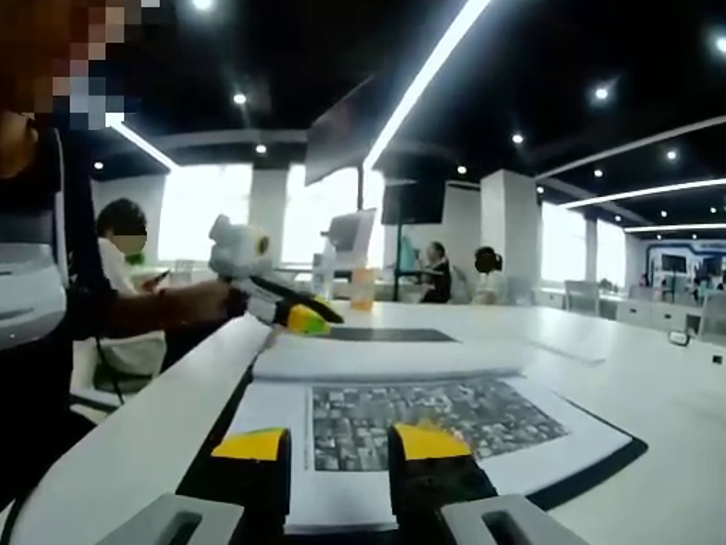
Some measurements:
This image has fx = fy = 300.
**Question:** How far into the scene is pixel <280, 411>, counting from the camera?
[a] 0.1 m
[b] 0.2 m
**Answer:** [b]

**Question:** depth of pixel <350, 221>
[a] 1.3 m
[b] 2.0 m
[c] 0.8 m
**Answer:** [a]

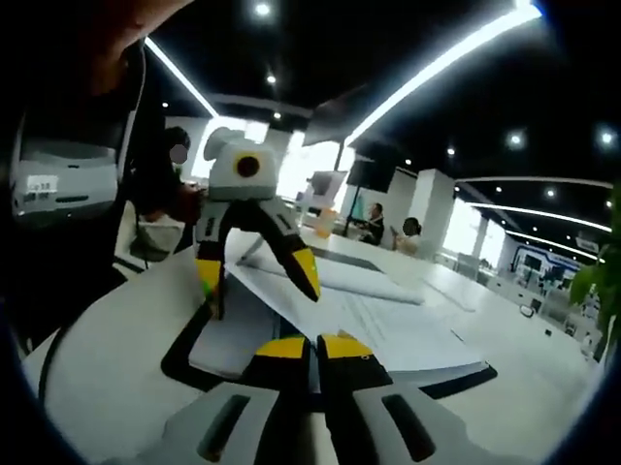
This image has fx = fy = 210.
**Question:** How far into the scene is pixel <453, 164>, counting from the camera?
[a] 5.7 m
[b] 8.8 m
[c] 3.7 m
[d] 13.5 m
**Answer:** [c]

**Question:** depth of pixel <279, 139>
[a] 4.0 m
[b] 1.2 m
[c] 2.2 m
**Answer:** [a]

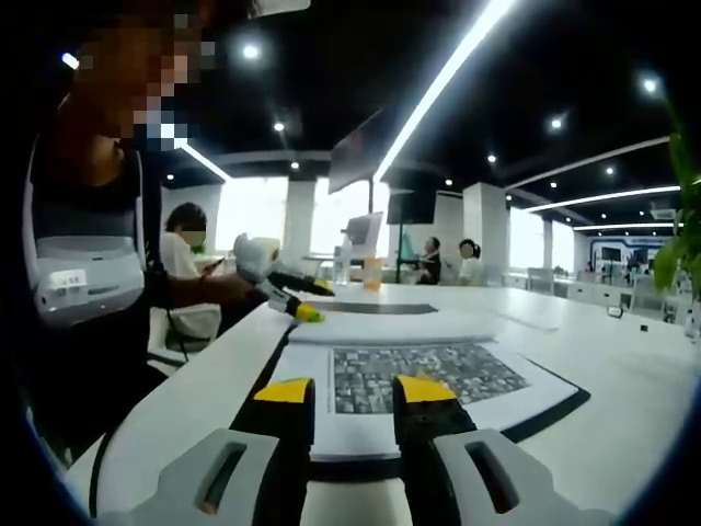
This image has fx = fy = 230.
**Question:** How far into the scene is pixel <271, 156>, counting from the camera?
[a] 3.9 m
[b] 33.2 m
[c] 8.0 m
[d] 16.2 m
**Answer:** [a]

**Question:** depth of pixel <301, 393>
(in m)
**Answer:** 0.1 m

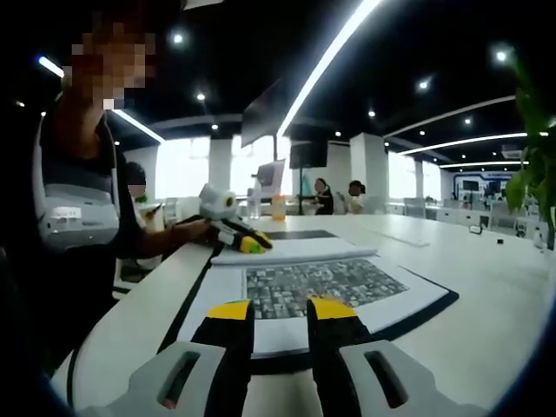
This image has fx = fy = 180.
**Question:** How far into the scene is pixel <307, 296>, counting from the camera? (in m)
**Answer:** 0.2 m

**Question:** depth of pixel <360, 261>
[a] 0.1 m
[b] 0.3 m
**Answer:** [b]

